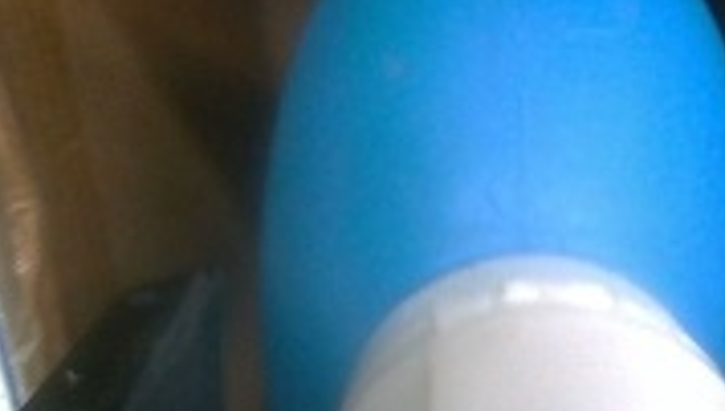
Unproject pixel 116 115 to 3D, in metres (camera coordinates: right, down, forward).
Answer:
(-0.035, -0.012, 0.127)

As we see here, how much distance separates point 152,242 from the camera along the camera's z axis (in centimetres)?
13.4

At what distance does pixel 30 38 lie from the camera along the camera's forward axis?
4.08 inches

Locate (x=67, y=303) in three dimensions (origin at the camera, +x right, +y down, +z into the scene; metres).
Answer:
(-0.029, 0.010, 0.087)

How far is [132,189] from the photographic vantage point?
0.423 feet

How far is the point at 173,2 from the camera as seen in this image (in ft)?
0.530

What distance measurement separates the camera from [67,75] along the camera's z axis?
0.112 m

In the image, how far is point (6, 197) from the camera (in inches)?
3.71

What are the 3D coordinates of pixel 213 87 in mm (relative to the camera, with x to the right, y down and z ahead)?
(-30, -23, 181)

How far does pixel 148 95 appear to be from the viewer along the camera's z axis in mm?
141

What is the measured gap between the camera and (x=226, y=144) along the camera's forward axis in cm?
18.5

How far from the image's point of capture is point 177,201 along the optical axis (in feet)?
0.488
